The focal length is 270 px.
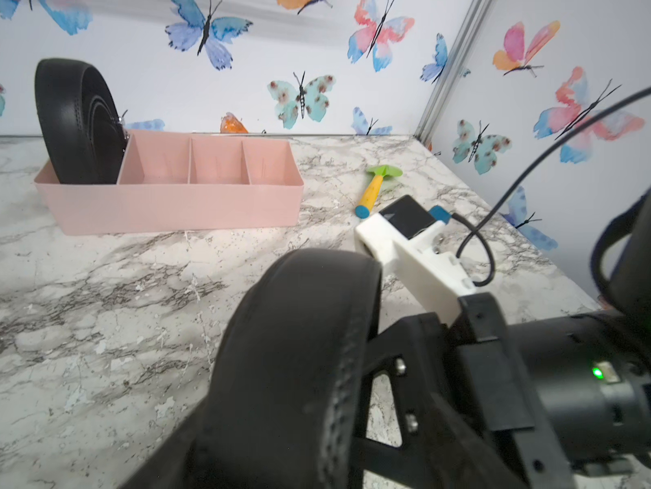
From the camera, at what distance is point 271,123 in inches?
24.11

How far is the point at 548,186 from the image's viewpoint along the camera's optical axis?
59.1 cm

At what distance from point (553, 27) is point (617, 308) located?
69.3 cm

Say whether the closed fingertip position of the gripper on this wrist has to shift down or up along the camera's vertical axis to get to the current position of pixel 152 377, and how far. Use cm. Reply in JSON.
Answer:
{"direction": "down", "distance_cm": 6.1}

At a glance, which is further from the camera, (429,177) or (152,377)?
(429,177)

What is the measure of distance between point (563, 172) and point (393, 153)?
1.105 feet

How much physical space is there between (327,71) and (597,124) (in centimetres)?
51.6

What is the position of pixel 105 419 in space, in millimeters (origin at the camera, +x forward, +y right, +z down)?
(214, -179, 133)

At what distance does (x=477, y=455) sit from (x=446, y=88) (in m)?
0.845

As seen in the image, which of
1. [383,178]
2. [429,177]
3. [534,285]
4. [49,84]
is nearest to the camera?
[49,84]

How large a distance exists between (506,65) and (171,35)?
0.679 metres

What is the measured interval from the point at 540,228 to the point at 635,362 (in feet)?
2.055

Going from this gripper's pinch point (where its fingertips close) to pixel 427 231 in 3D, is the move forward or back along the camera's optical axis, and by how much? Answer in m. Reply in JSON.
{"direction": "forward", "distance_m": 0.068}

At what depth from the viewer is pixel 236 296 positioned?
1.036ft

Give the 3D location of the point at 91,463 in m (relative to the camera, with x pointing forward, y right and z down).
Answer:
(0.195, -0.175, 0.153)

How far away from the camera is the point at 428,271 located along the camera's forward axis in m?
0.147

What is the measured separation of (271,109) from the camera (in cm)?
59.5

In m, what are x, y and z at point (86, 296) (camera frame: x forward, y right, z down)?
(0.272, -0.246, 0.050)

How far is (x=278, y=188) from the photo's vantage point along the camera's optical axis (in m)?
0.358

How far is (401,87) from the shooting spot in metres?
0.705

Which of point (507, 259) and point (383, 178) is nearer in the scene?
point (507, 259)

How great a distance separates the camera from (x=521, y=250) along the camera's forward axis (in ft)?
1.737

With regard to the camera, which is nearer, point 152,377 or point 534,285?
point 152,377

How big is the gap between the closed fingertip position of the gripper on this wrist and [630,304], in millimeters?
112

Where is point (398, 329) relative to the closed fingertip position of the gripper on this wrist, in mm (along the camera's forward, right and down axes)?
(22, 33, -19)

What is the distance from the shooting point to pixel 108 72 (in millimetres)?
438

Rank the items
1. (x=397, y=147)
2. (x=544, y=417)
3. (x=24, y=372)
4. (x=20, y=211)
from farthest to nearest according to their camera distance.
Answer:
(x=397, y=147) → (x=20, y=211) → (x=24, y=372) → (x=544, y=417)
